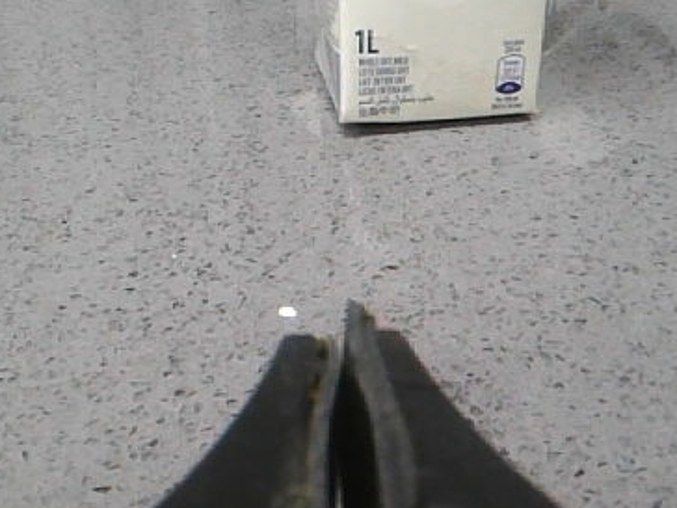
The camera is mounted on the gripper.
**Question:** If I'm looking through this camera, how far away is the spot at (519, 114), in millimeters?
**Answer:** 337 mm

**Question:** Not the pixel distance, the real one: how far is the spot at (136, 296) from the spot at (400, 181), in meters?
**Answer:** 0.096 m

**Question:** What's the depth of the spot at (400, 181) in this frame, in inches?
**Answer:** 11.6 in

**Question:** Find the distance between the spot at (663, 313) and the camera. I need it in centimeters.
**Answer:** 23.3 cm

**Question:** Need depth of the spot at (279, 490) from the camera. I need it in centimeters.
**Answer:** 7.8 cm

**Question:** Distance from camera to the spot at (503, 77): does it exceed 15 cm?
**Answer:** yes

